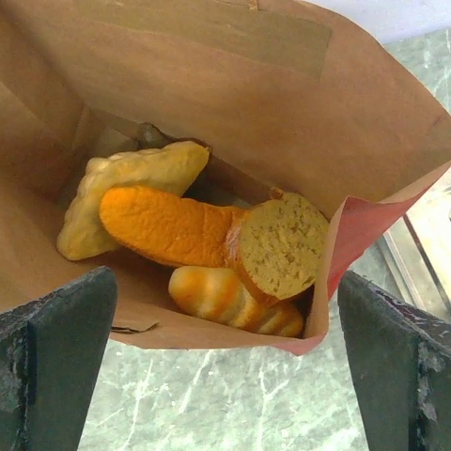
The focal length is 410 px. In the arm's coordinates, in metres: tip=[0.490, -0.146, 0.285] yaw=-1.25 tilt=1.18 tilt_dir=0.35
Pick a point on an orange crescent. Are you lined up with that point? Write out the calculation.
Orange crescent: pixel (164, 226)
Where the gripper would land, going straight down: (247, 313)
Error right in the picture ≈ -0.065 m
Error up in the picture ≈ 0.066 m
Picture right, in the arm's axes = (cos(yaw), sin(yaw)) = (cos(-1.25), sin(-1.25)) = (0.315, -0.949)
Picture up, in the arm's axes = (-sin(yaw), cos(yaw)) = (0.949, 0.315)
Move = error right × picture right + error up × picture up = -0.065 × (0.315, -0.949) + 0.066 × (0.949, 0.315) = (0.042, 0.082) m
New position = tip + move = (0.490, -0.146) + (0.042, 0.082) = (0.532, -0.064) m
Distance to move = √(0.042² + 0.082²) = 0.092 m
Lined up (within 0.02 m)? 0.092 ≥ 0.02, so no
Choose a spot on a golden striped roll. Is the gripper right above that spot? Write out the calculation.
Golden striped roll: pixel (229, 296)
Where the gripper would land, going straight down: (247, 313)
Error right in the picture ≈ -0.013 m
Error up in the picture ≈ 0.012 m
Picture right, in the arm's axes = (cos(yaw), sin(yaw)) = (cos(-1.25), sin(-1.25)) = (0.315, -0.949)
Picture up, in the arm's axes = (-sin(yaw), cos(yaw)) = (0.949, 0.315)
Move = error right × picture right + error up × picture up = -0.013 × (0.315, -0.949) + 0.012 × (0.949, 0.315) = (0.007, 0.016) m
New position = tip + move = (0.490, -0.146) + (0.007, 0.016) = (0.497, -0.130) m
Distance to move = √(0.007² + 0.016²) = 0.017 m
Lined up (within 0.02 m)? 0.017 < 0.02, so yes
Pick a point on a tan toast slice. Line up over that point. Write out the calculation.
Tan toast slice: pixel (281, 246)
Where the gripper would land, going straight down: (247, 313)
Error right in the picture ≈ 0.027 m
Error up in the picture ≈ 0.051 m
Picture right, in the arm's axes = (cos(yaw), sin(yaw)) = (cos(-1.25), sin(-1.25)) = (0.315, -0.949)
Picture up, in the arm's axes = (-sin(yaw), cos(yaw)) = (0.949, 0.315)
Move = error right × picture right + error up × picture up = 0.027 × (0.315, -0.949) + 0.051 × (0.949, 0.315) = (0.057, -0.010) m
New position = tip + move = (0.490, -0.146) + (0.057, -0.010) = (0.547, -0.156) m
Distance to move = √(0.057² + (-0.010)²) = 0.058 m
Lined up before moving (within 0.02 m)? 0.058 ≥ 0.02, so no
